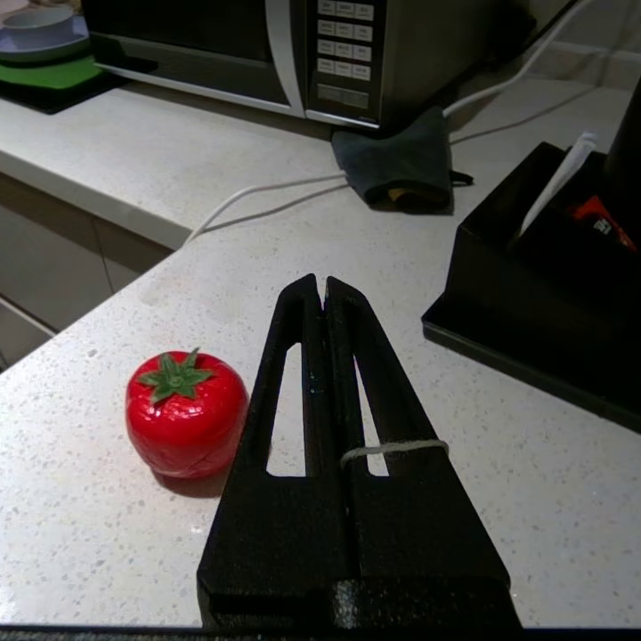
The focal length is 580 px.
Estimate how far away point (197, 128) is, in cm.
73.4
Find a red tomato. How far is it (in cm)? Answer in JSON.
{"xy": [185, 399], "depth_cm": 32.9}
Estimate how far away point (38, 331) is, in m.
1.13
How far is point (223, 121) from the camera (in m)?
0.75
